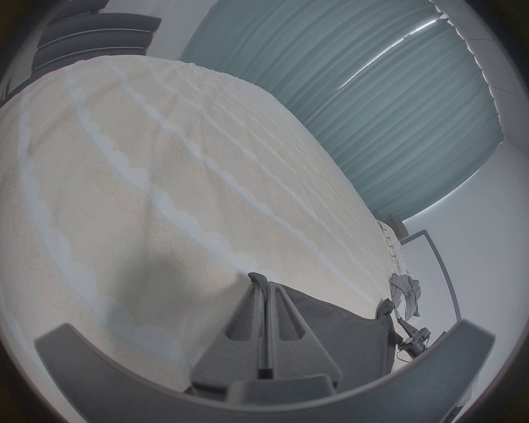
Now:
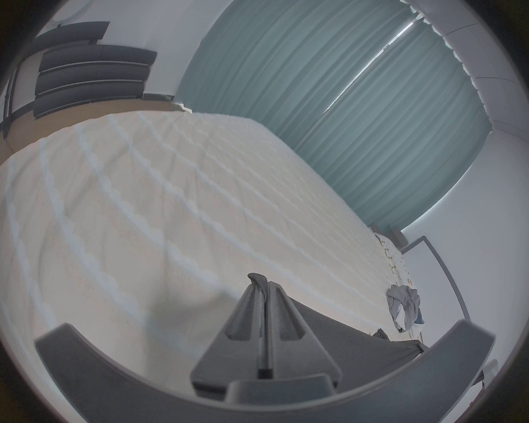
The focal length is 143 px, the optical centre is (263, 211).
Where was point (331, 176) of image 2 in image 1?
[339, 157]
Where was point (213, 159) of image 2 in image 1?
[222, 108]
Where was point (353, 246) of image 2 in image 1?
[362, 228]
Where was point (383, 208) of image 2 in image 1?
[388, 196]
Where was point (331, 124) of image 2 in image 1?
[345, 102]
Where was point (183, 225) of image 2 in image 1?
[180, 168]
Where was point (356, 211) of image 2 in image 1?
[360, 196]
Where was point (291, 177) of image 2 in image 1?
[305, 146]
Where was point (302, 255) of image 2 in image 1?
[323, 228]
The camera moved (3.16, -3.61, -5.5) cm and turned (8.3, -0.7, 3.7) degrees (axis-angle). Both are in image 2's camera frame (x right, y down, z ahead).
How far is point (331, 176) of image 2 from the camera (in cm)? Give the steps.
Same point in image 1: (339, 157)
Lens distortion: too large to triangulate
Depth ≈ 138.8 cm
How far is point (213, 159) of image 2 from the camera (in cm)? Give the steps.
Same point in image 1: (222, 108)
Lens distortion: too large to triangulate
Depth ≈ 32.2 cm
